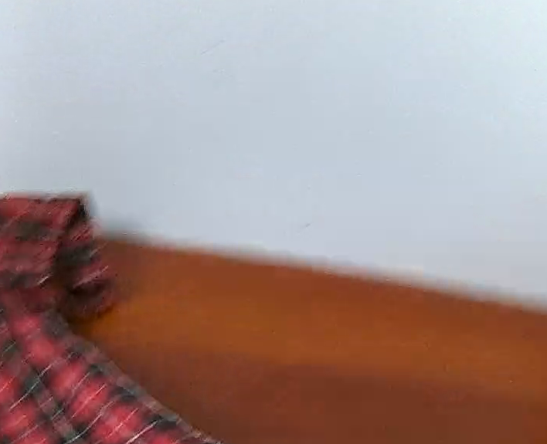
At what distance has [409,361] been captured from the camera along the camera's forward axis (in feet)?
1.321

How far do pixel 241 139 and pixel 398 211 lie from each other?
0.118 m

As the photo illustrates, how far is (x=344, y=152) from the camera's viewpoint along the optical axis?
1.224 ft

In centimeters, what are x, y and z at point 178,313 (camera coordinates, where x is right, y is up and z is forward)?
(-6.7, -6.2, 39.8)

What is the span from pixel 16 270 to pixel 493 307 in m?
0.362

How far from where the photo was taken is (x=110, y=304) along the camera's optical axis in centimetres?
39.0

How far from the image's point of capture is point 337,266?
430 millimetres

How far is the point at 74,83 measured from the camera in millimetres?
348

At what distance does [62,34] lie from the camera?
1.076 ft

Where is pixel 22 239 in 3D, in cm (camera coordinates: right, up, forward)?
(-16.7, -0.6, 36.3)

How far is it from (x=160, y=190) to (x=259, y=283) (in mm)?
99

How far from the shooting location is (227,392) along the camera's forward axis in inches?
14.32

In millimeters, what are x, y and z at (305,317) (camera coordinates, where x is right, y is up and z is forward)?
(23, -68, 411)

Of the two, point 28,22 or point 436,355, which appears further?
point 436,355

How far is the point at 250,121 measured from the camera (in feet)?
1.194

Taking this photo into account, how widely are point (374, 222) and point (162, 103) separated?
165mm

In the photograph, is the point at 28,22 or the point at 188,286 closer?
the point at 28,22

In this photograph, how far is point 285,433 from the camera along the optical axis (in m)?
0.345

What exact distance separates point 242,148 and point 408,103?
0.108 metres

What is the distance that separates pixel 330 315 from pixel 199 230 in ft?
0.369

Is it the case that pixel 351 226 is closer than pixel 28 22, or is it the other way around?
pixel 28 22
